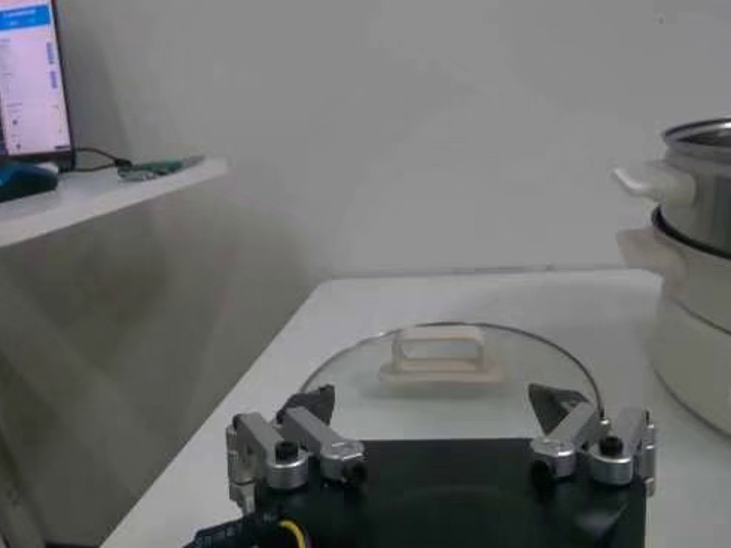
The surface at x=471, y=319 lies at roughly 60.3 centimetres from the camera.
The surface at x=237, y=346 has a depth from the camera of 91.8 centimetres.
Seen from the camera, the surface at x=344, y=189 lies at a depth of 75.9 centimetres.
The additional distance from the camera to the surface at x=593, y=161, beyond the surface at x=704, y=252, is 32.8 centimetres.
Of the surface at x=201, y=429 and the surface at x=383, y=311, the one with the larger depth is the surface at x=383, y=311.
